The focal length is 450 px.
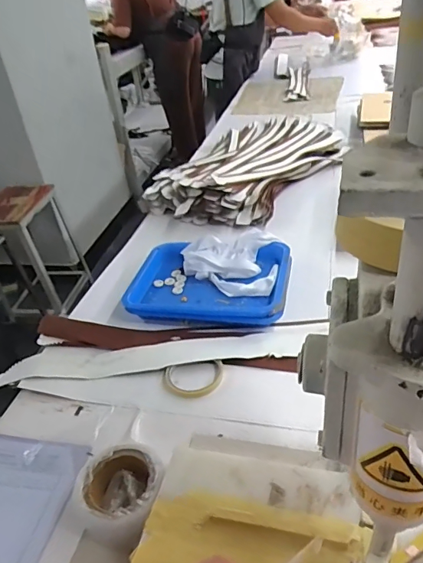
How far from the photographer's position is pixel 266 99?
5.849ft

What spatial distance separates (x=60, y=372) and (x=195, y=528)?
0.347m

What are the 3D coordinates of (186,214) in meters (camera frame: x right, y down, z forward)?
(-0.057, -0.155, 1.030)

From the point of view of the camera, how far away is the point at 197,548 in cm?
41.4

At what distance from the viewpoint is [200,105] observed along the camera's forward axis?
8.736 feet

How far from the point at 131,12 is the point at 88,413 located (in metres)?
2.445

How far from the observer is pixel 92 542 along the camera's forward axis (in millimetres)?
476

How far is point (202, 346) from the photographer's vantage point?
2.306 feet

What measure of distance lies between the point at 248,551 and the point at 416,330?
1.006 ft

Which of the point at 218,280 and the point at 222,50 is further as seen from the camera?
the point at 222,50

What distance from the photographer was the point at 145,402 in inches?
25.15

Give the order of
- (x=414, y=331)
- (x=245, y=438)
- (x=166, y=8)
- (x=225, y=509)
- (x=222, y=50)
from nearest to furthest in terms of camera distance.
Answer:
(x=414, y=331), (x=225, y=509), (x=245, y=438), (x=222, y=50), (x=166, y=8)

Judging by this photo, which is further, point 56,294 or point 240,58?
point 240,58

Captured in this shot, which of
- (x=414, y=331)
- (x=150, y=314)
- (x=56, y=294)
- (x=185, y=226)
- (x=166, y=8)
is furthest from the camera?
(x=166, y=8)

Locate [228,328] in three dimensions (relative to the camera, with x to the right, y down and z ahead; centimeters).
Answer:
(2.9, 7.9, 74.6)

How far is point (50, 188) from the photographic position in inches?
68.28

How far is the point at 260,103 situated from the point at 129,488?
1.580m

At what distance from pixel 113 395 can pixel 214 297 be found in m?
0.240

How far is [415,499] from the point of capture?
0.269 m

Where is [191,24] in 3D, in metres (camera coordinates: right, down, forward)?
(-0.110, -1.391, 2.409)

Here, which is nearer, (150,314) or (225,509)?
(225,509)

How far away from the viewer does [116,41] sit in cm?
244.4

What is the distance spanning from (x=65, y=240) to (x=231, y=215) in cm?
106.8
